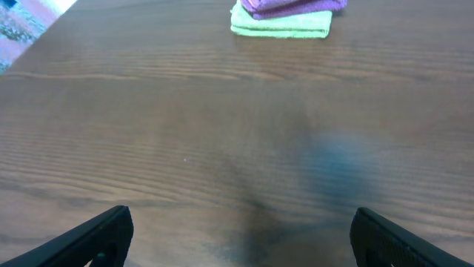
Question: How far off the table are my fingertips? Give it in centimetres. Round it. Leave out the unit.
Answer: 14

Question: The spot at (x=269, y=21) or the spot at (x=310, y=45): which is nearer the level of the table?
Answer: spot at (x=310, y=45)

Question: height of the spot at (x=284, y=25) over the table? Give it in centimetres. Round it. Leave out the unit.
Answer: 2

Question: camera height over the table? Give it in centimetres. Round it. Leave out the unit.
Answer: 23

